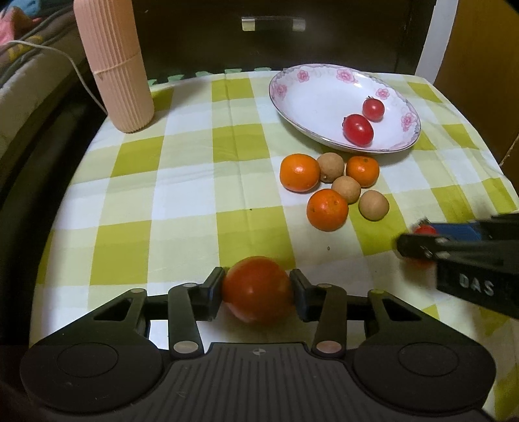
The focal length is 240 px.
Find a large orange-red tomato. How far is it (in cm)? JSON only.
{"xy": [256, 286], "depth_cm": 11.9}
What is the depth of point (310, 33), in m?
0.274
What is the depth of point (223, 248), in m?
0.176
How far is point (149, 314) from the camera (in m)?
0.089
